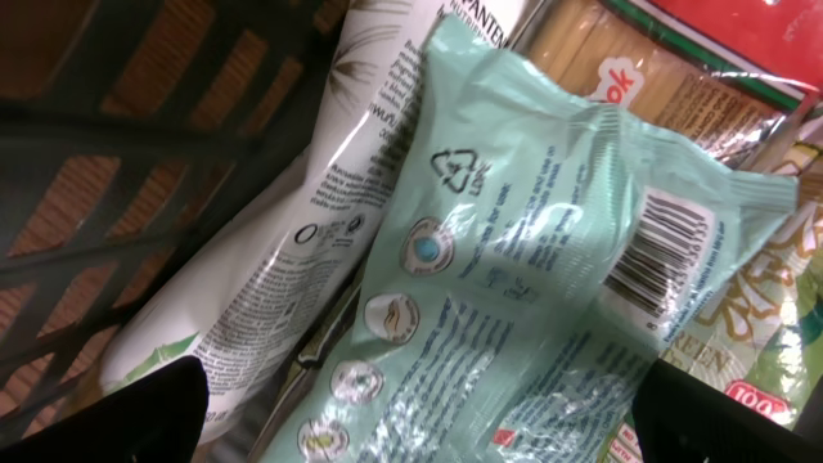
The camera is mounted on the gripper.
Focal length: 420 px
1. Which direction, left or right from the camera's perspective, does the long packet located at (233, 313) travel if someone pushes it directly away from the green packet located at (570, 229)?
left
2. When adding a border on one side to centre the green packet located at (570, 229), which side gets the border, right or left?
right
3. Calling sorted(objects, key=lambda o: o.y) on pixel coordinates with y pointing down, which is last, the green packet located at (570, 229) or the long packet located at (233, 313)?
the long packet
